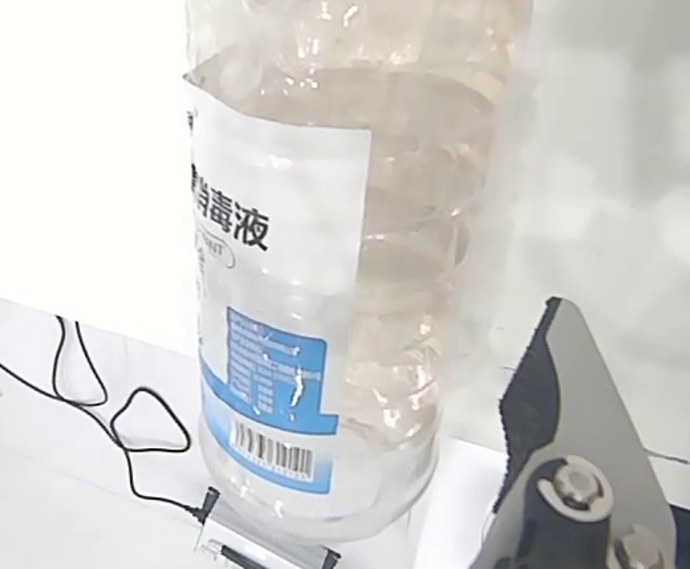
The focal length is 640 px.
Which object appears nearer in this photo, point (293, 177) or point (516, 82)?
point (293, 177)

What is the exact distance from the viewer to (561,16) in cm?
14.7

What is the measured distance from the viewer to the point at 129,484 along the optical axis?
1307mm

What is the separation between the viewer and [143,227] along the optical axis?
20.9cm

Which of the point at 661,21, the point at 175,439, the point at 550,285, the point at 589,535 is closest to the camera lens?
the point at 589,535

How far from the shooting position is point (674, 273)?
172 mm

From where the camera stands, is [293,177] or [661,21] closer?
[293,177]

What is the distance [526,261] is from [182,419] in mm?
1077

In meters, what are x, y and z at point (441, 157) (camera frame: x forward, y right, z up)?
(0.113, 0.016, 0.022)

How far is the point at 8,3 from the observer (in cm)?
17.7

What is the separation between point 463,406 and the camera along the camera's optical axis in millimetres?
209

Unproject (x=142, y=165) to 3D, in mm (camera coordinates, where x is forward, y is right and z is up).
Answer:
(195, -64, 38)

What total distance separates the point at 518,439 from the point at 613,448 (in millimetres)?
15

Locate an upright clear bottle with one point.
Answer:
(352, 165)

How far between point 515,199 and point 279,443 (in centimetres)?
8.7

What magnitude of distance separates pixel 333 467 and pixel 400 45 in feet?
0.285

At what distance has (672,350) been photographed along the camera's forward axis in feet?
0.601

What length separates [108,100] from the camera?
0.186m
